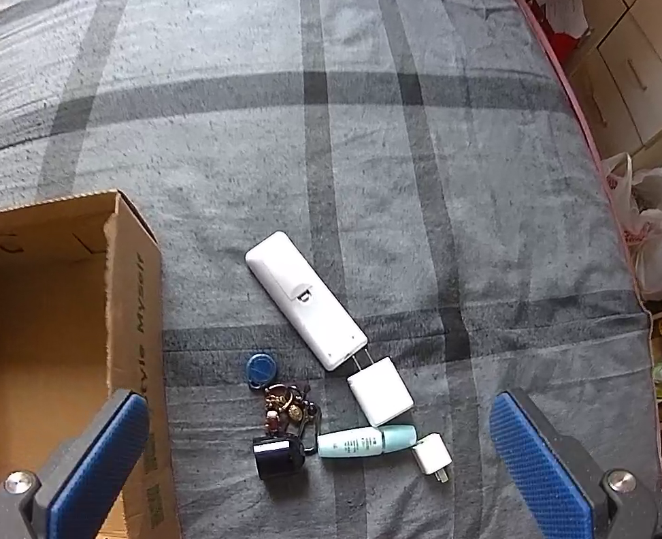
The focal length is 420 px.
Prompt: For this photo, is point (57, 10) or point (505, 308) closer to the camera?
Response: point (505, 308)

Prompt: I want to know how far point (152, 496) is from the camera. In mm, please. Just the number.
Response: 262

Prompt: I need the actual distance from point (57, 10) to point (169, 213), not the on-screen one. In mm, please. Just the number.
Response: 472

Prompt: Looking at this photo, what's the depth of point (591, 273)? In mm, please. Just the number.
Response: 404

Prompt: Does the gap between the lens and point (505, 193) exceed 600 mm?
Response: No

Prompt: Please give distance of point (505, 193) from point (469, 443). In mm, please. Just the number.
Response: 268

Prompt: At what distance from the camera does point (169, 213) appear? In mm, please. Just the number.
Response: 399

